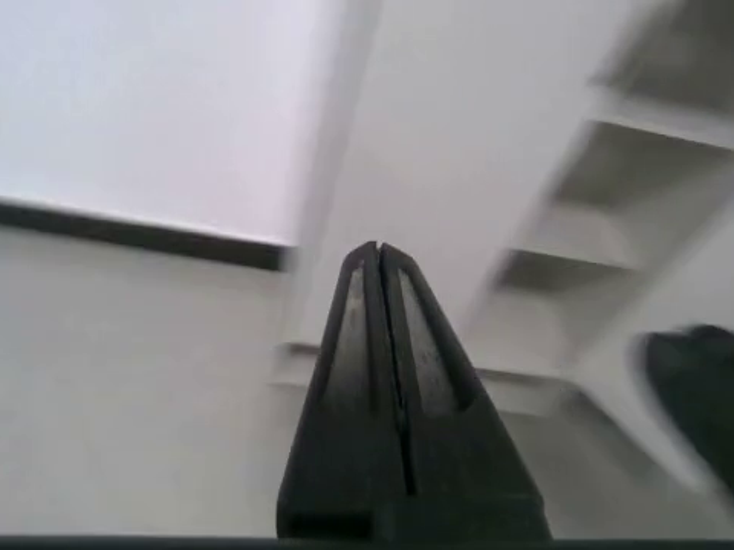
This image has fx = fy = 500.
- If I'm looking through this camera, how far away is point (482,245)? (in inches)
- 21.3 inches, roughly.
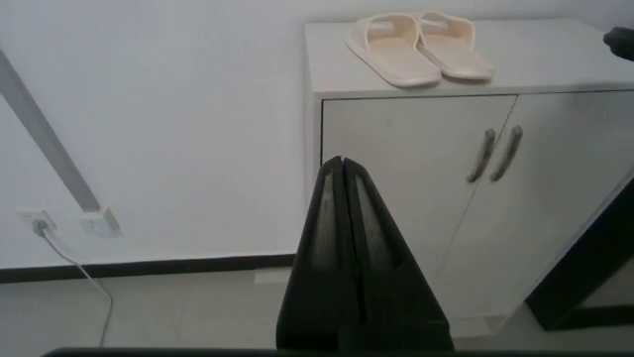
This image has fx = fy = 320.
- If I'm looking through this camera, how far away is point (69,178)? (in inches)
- 27.1 inches, roughly.
